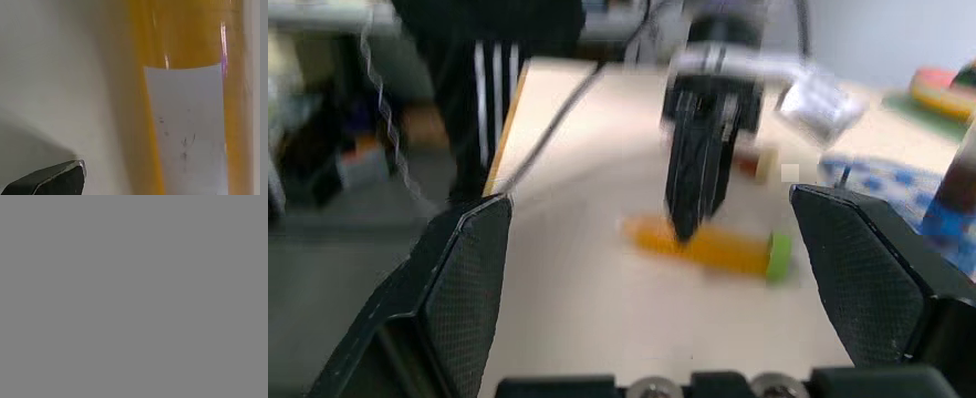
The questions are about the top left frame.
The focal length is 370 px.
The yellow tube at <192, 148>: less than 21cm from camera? yes
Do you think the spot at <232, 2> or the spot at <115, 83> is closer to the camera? spot at <232, 2>
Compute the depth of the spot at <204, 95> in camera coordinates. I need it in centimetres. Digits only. 8.6
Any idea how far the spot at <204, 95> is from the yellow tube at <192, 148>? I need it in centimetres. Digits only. 1.3
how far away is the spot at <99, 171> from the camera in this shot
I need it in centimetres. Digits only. 11.0
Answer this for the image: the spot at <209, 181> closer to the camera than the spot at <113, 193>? yes
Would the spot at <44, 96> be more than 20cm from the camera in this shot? no
